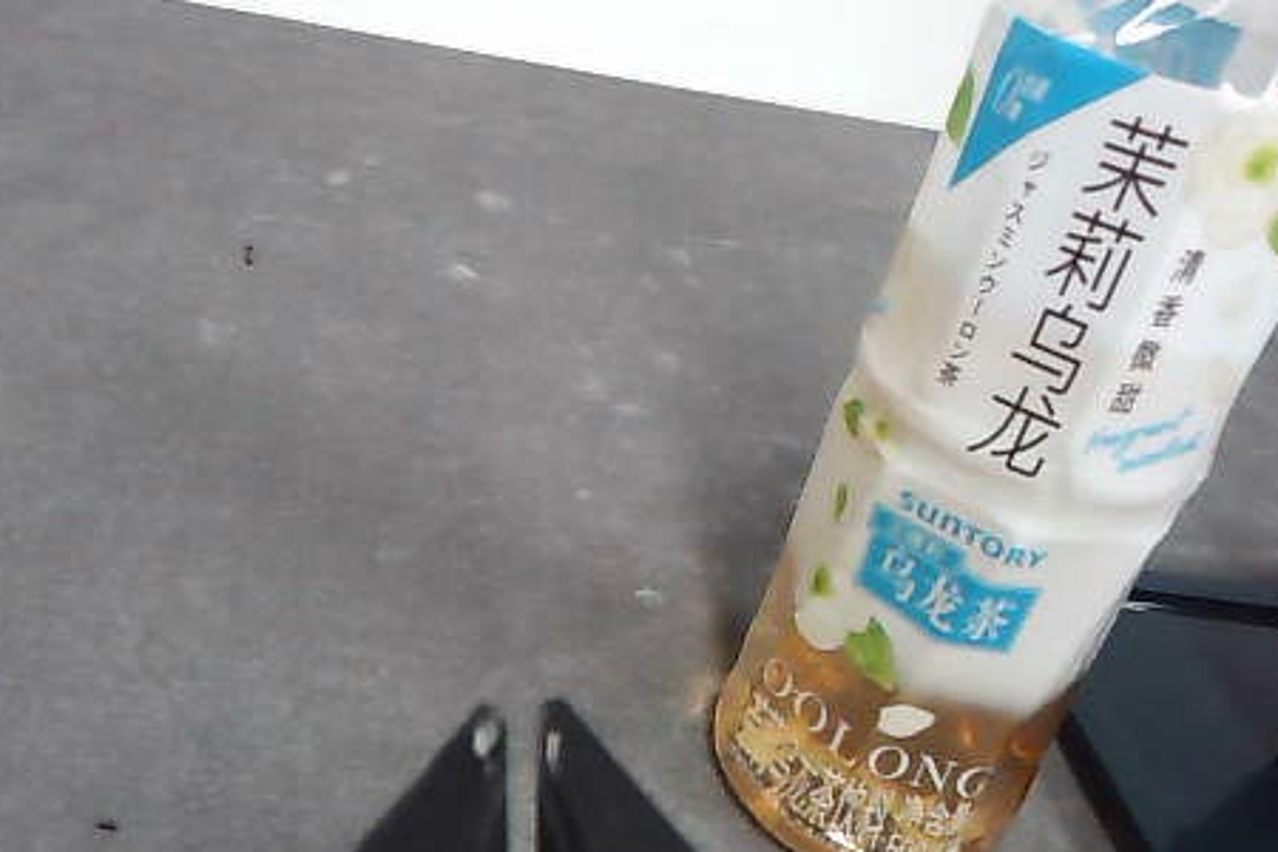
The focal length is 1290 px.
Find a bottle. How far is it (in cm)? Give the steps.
Position in the image: (1026, 345)
Edge pixels: (907, 220), (1247, 377)
Span in the image = √((1247 − 907)² + (377 − 220)²) = 374 px
Actual span ≈ 5.9 cm
Distance from the camera = focal length × actual span / span in the image = 1290 × 5.9 / 374 = 20.4 cm
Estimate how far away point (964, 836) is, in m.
0.26
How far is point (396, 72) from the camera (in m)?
0.65
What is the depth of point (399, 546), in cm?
33.4
